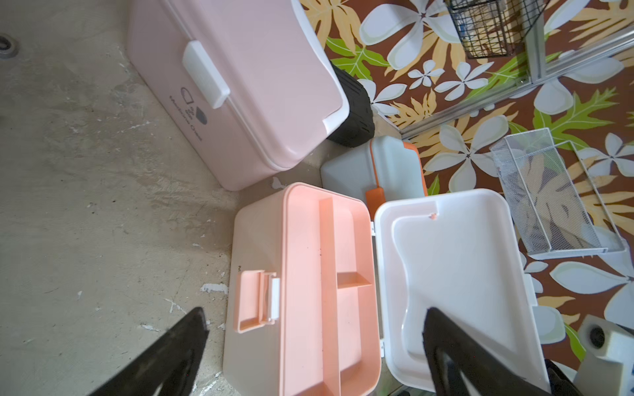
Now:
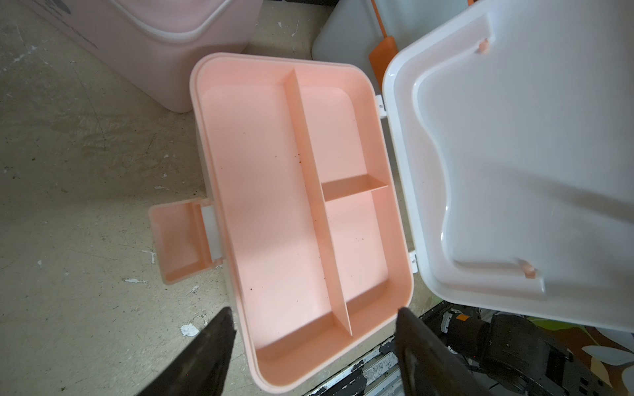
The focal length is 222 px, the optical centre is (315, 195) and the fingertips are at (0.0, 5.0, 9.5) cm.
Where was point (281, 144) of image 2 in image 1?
[312, 239]
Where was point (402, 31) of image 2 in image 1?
[389, 188]
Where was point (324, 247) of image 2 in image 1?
[328, 324]
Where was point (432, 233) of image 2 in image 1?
[395, 327]
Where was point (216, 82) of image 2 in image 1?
[294, 194]
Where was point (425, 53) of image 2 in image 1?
[401, 207]
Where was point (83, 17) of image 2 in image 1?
[212, 129]
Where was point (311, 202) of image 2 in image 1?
[324, 286]
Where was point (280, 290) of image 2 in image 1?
[294, 354]
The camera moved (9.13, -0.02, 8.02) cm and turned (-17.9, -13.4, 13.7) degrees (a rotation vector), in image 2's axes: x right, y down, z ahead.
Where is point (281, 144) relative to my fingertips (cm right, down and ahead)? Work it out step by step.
Same point in image 1: (312, 239)
Lens distortion: small
Corrected for the turn = (312, 239) rotated by (17.9, 13.4, -13.7) degrees = (367, 163)
Parallax in x = 367 - 281 = 86 px
Pixels from centre = 367 - 315 = 52 px
Depth = (focal length × move right - pixels from centre × move ahead) / parallax = (222 × 9.13 - 52 × 8.02) / 86 = (2026.86 - 417.04) / 86 = 1609.82 / 86 = 18.7 cm
Right of the camera ≈ -2.9 cm
Down from the camera ≈ -4.1 cm
Offset = (right, down, depth) - fingertips = (-2.9, -4.1, 18.7) - (0.0, 5.0, 9.5) = (-2.9, -9.1, 9.2) cm
Is that point where the fingertips would close? no
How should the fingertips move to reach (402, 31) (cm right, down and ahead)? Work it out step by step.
Same point in image 1: (389, 188)
Lens distortion: small, but non-square pixels can throw off triangulation
Depth ≈ 22.1 cm
Right of the camera ≈ 8.7 cm
Down from the camera ≈ -15.3 cm
Offset = (right, down, depth) - fingertips = (8.7, -15.3, 22.1) - (0.0, 5.0, 9.5) = (8.7, -20.3, 12.6) cm
Is that point where the fingertips would close? no
